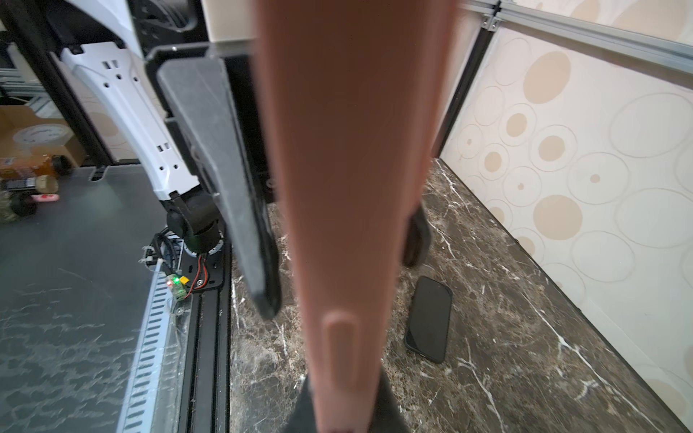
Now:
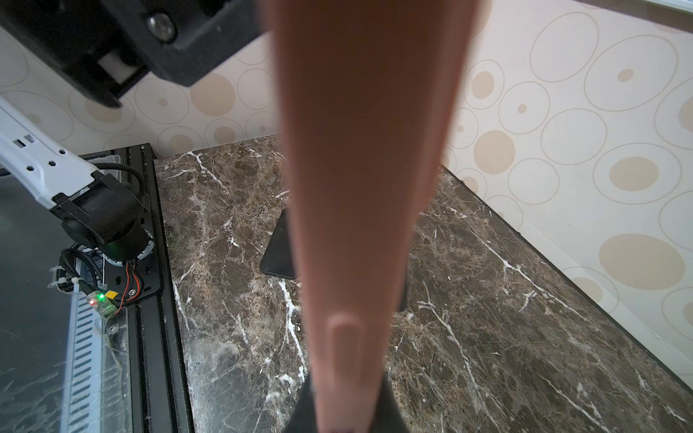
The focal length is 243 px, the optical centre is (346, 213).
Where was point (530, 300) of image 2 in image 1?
[589, 390]
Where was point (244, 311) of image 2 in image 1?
[288, 323]
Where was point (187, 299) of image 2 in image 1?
[241, 299]
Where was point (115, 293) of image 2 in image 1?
[186, 280]
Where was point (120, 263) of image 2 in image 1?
[195, 254]
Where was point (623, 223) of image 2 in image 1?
out of view
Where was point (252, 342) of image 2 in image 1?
[290, 355]
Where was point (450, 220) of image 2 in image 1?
[501, 279]
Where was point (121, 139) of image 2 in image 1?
hidden
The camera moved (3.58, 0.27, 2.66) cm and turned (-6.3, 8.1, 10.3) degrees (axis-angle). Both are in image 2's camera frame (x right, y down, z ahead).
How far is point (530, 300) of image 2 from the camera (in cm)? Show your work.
Match in image 1: (589, 390)
Lens distortion: small, but non-square pixels can throw off triangulation
Depth by eye ≈ 48.4 cm
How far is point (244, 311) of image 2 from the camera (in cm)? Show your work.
Match in image 1: (288, 323)
Lens distortion: small, but non-square pixels can throw off triangulation
Depth by eye ≈ 40.0 cm
